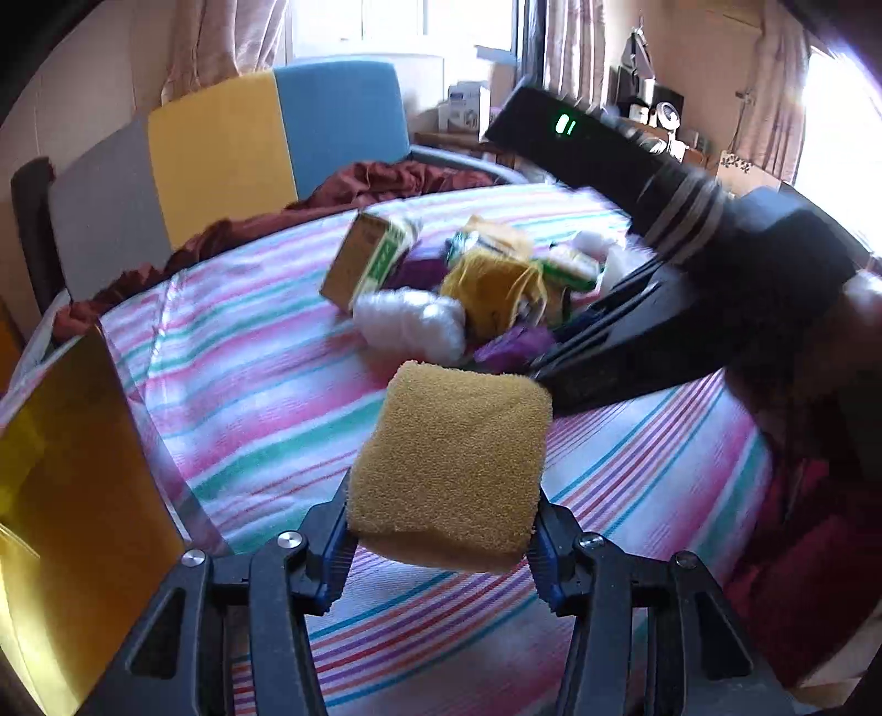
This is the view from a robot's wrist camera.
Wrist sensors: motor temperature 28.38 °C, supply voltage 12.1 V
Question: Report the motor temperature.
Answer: 28.38 °C

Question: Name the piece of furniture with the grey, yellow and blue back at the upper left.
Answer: A sofa or padded seat

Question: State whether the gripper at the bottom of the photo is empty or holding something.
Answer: Holding something

Question: From the camera, how far is the yellow sponge at (452, 468)?
Answer: 9.6 centimetres

Question: Grasp planning: width of the yellow sponge at (452, 468)?
Answer: 5.5 centimetres

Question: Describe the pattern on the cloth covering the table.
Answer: It has multicoloured stripes, including pink, green, blue and purple, on a white background.

